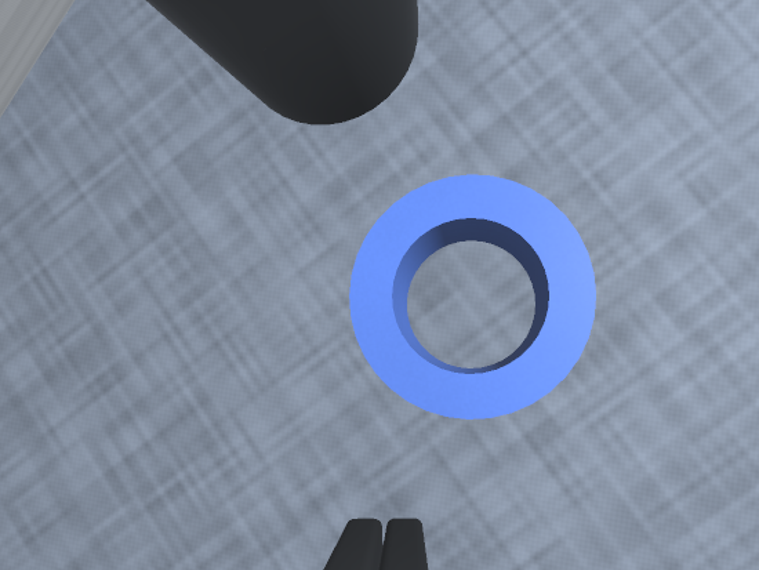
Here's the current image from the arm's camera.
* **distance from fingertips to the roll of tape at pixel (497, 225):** 3.0 inches
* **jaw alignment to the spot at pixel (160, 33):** Left by 2.5 inches, up by 5.1 inches
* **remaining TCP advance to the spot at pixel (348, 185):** 0.7 inches
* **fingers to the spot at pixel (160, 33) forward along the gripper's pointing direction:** 1.2 inches
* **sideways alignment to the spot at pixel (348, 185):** Left by 0.4 inches
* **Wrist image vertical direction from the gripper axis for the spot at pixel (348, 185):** Up
